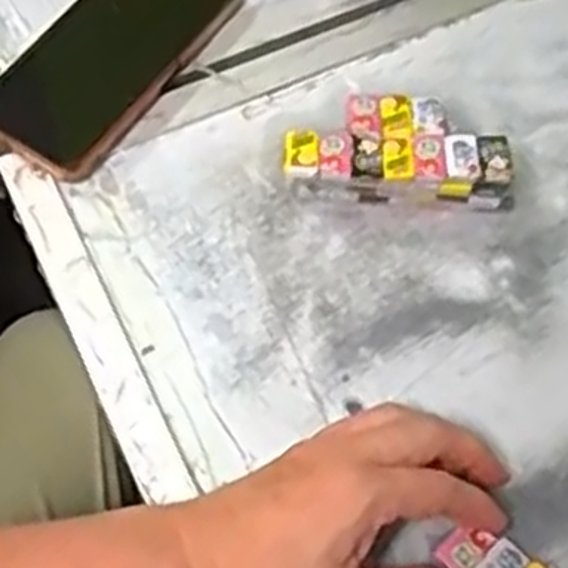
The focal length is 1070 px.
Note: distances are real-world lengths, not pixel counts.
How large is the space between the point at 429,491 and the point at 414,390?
80 millimetres

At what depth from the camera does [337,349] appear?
0.558 meters

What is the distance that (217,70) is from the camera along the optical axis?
2.075 ft

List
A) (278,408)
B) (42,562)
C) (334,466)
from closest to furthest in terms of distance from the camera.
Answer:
(42,562) → (334,466) → (278,408)

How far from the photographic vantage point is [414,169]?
563 millimetres

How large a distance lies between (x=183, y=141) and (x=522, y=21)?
0.220 meters

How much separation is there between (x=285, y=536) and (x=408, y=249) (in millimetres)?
190

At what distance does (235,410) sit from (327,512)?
99mm

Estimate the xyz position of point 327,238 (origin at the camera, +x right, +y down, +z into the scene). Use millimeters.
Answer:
(24, -25, 587)

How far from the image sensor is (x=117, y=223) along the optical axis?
591 millimetres

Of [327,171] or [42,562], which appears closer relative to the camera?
[42,562]

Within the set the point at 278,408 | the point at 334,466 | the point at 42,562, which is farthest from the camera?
the point at 278,408

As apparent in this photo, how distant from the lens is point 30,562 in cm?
43.1

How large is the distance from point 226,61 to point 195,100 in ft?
0.109

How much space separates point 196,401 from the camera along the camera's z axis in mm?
545

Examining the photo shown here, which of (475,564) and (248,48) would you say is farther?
(248,48)

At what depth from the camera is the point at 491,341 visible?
22.06 inches

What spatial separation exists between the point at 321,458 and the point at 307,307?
0.105 meters

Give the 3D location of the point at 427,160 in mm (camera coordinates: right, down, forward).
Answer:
(76, -65, 564)

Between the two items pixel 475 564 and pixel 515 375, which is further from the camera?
pixel 515 375

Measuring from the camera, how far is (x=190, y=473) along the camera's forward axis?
1.738ft

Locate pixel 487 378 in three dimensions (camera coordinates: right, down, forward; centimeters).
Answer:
(10.4, 4.9, 55.2)

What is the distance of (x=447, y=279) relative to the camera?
1.889 feet
